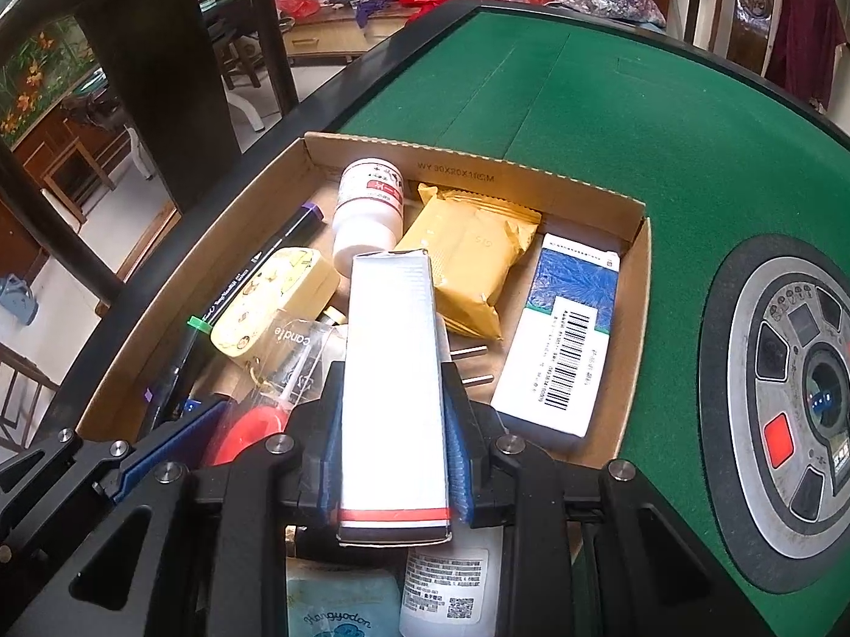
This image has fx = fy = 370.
[request] If the yellow pouch at (470,252) is towed to the left on screen, is it being pulled toward the dark wooden chair at (150,38)? Answer in JSON.
[reply] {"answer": "yes"}
[request] Calling sorted(objects, key=lambda o: o.y) on pixel coordinates with y pointing down, which is last, the yellow pouch at (470,252) or the dark wooden chair at (150,38)? Answer in JSON.
[reply] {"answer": "the yellow pouch"}
